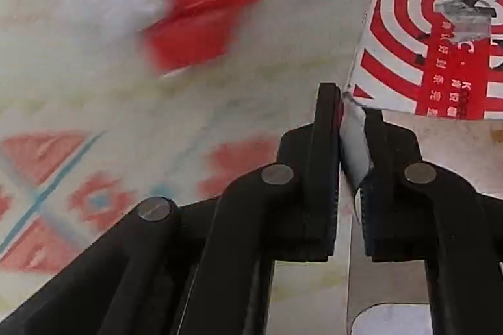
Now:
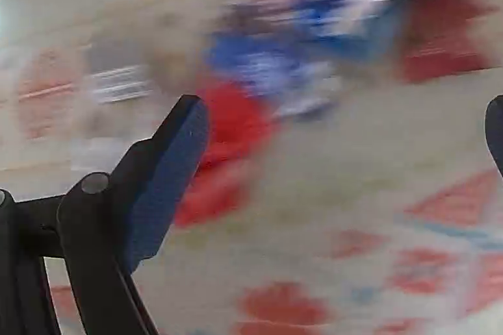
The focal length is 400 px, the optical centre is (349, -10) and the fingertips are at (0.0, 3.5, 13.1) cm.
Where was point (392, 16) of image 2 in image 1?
out of view
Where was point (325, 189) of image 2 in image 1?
[307, 53]
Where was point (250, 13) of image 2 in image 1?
out of view
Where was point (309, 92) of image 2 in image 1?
out of view
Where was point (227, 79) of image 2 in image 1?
out of view
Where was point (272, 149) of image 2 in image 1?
[259, 9]
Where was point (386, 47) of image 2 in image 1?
out of view
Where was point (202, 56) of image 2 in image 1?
out of view
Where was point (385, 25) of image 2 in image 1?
out of view
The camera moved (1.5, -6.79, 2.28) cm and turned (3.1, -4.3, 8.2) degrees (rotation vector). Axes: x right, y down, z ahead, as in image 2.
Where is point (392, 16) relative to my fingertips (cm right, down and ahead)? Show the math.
In image 1: out of view, so can't triangulate
Depth by eye ≈ 30.7 cm
Right of the camera = (x − centre x) × depth ÷ focal length = (392 − 349) × 30.7 ÷ 400 = 3.3 cm
Down from the camera = (y − centre y) × depth ÷ focal length = (16 − (-10)) × 30.7 ÷ 400 = 2.0 cm
Offset = (right, down, depth) − fingertips = (3.3, 2.0, 30.7) − (0.0, 3.5, 13.1) = (3.3, -1.5, 17.6) cm
Between the fingers? no
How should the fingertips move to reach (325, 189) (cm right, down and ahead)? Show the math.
In image 1: (307, 53)
Lens distortion: too large to triangulate
Depth by eye ≈ 22.2 cm
Right of the camera ≈ -1.4 cm
Down from the camera ≈ 12.1 cm
Offset = (right, down, depth) − fingertips = (-1.4, 12.1, 22.2) − (0.0, 3.5, 13.1) = (-1.4, 8.6, 9.1) cm
Between the fingers? no
